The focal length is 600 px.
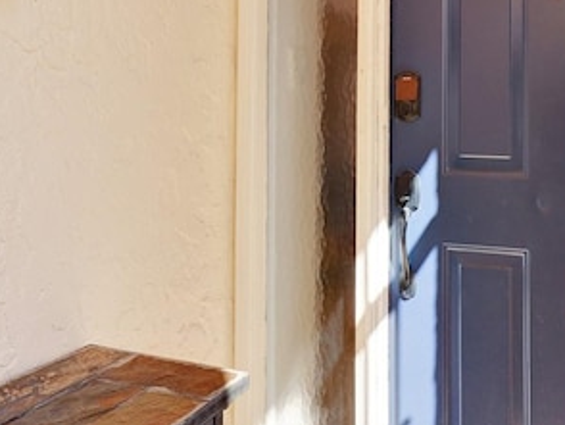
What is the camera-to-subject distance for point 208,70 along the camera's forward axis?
5.25ft

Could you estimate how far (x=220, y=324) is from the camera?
5.72ft

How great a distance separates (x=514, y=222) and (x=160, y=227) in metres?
0.84

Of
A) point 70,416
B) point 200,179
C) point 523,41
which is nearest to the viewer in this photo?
point 70,416

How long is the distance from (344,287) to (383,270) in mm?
155

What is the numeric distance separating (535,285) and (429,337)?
1.03 feet

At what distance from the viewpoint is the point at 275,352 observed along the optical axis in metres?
1.80

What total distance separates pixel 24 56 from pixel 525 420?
4.44 ft

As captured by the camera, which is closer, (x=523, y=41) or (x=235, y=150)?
(x=523, y=41)

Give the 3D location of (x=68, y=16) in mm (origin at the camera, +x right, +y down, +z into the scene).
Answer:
(-406, -386, 1219)

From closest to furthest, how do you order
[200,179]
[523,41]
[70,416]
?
1. [70,416]
2. [523,41]
3. [200,179]

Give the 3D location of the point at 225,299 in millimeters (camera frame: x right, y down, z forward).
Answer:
(-138, 224, 1752)

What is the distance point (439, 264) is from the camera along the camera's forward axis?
5.03ft

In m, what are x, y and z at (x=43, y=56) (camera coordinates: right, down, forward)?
(-0.43, -0.30, 1.19)

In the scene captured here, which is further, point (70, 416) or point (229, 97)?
point (229, 97)

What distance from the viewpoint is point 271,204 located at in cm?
173

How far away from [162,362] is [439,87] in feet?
2.86

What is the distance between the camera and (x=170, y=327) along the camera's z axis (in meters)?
1.58

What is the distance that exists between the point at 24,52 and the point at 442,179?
951 mm

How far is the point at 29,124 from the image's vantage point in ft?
3.89

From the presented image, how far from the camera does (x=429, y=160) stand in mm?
1501

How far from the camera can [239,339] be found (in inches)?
70.2

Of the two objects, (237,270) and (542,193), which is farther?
(237,270)
